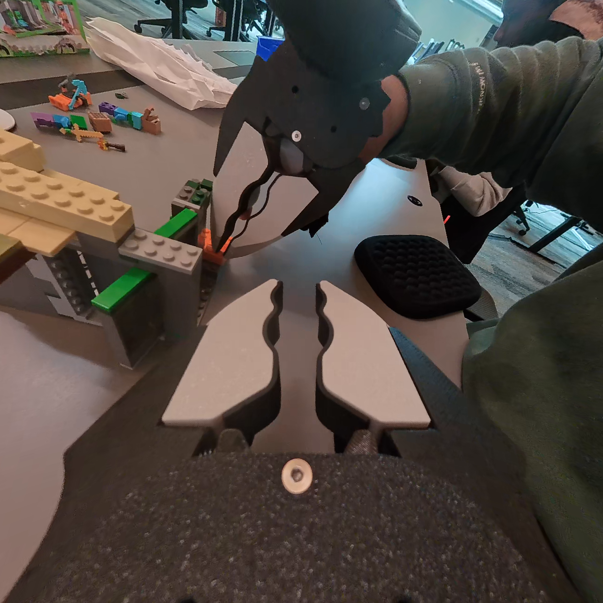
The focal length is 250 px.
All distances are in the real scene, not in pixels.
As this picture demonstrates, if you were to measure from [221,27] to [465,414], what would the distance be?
5158 millimetres

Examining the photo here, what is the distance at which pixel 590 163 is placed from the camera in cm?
22.7

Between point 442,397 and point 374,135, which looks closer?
point 442,397

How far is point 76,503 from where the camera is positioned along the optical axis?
0.05m

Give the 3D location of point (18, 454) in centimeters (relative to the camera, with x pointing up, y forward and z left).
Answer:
(-7.5, 12.3, 13.8)

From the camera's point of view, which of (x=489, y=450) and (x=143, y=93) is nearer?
(x=489, y=450)

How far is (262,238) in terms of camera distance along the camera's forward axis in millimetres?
191

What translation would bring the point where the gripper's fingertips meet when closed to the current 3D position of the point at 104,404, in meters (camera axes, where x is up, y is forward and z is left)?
(-0.069, 0.003, 0.113)

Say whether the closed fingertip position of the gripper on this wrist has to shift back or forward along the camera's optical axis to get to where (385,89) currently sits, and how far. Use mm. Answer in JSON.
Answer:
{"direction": "forward", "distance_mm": 46}

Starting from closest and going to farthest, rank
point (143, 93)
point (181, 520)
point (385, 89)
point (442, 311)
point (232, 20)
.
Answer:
point (181, 520), point (385, 89), point (442, 311), point (143, 93), point (232, 20)

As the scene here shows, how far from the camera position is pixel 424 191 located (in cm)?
57.0

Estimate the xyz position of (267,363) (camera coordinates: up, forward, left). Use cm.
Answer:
(-1.9, 7.8, 1.1)

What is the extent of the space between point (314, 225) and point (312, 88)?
3.32 inches

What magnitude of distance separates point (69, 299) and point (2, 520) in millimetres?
103

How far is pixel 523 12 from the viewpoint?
0.63 meters

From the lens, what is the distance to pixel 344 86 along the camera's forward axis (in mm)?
144

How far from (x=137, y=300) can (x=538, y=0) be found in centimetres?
106.8

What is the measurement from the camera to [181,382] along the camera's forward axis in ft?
0.23

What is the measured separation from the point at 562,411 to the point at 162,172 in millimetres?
435

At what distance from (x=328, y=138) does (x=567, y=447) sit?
0.869 ft

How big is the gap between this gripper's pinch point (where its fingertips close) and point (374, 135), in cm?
10.3

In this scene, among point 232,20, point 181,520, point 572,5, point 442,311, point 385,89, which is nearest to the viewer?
point 181,520

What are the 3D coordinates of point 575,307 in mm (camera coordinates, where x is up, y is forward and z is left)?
(-5, 217, -235)

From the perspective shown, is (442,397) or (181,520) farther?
(442,397)

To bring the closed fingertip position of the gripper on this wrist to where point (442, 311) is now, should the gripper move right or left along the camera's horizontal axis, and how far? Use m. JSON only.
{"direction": "right", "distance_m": 0.169}

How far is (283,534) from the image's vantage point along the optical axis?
0.04 metres

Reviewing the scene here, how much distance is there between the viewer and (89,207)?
104 millimetres
